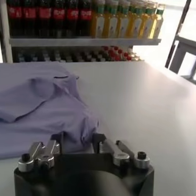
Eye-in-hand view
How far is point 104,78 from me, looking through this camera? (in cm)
Maybe 38.7cm.
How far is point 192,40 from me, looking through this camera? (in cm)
Maybe 89.5cm.
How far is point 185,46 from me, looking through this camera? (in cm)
Maybe 94.1cm.
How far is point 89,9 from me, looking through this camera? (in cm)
Maybe 89.6cm.
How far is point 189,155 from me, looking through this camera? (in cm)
Maybe 23.8cm.
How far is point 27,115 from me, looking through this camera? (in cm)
Maybe 24.0cm.
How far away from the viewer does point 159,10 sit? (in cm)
104.7cm, roughly.
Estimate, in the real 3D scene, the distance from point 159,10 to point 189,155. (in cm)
Somewhere around 101.6cm.
